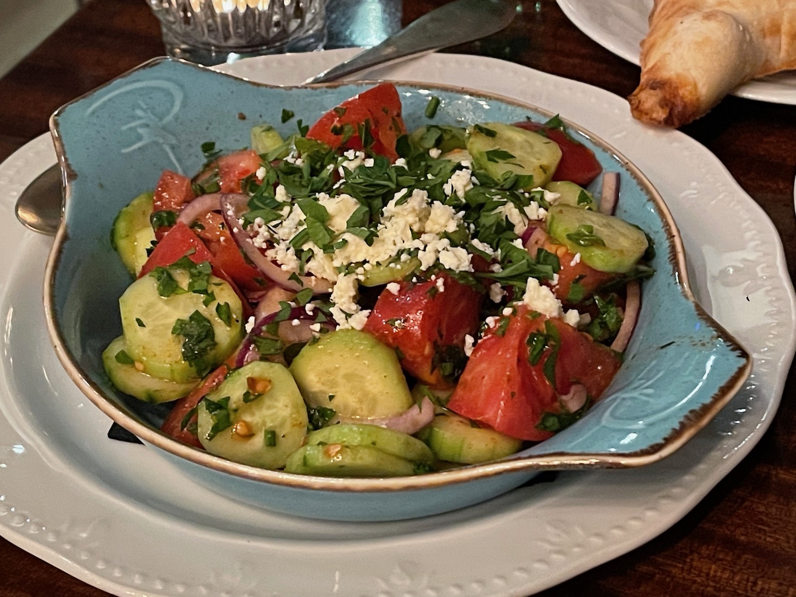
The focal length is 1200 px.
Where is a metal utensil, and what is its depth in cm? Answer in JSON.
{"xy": [42, 202], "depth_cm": 41.8}
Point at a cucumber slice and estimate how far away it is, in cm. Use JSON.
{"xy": [348, 463], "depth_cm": 30.8}
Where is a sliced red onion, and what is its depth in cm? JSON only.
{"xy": [258, 257], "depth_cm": 37.2}
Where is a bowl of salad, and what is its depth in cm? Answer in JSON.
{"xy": [369, 292], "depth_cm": 36.7}
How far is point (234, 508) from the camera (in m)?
0.340
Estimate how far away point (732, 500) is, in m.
0.339
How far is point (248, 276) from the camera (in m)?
0.380
